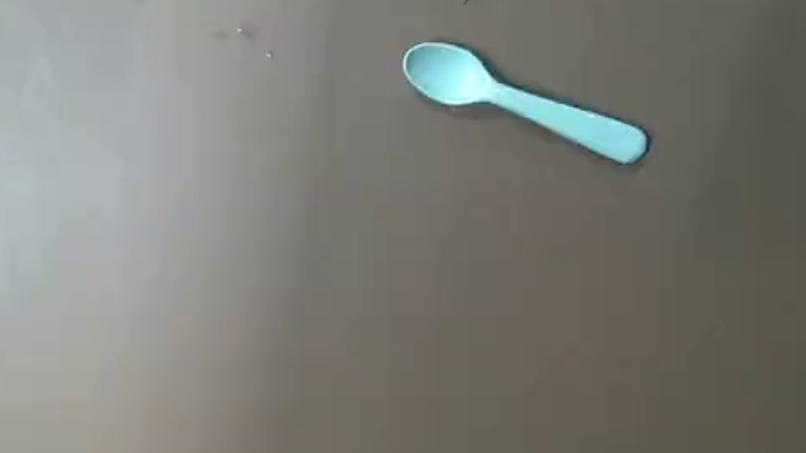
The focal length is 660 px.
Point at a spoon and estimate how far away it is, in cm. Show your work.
Location: (445, 72)
Edge pixels: (404, 59), (647, 140)
Span in pixels = √((647 - 404)² + (140 - 59)²) = 256 px
Actual span ≈ 15.7 cm
Distance = focal length × actual span / span in pixels = 660 × 15.7 / 256 = 40.5 cm
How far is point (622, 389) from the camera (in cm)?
46.2
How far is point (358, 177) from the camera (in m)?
0.425
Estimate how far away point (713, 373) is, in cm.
45.6
